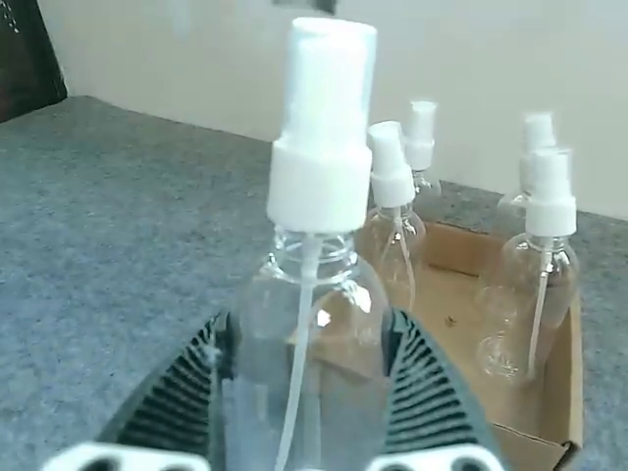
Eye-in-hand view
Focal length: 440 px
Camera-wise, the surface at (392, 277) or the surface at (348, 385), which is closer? The surface at (348, 385)
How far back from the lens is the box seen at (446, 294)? 33.1 centimetres
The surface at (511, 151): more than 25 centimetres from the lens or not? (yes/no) Yes
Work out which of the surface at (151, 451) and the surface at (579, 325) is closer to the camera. The surface at (151, 451)
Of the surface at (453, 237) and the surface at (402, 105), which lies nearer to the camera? The surface at (453, 237)
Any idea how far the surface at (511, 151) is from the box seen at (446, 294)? 18.2 centimetres
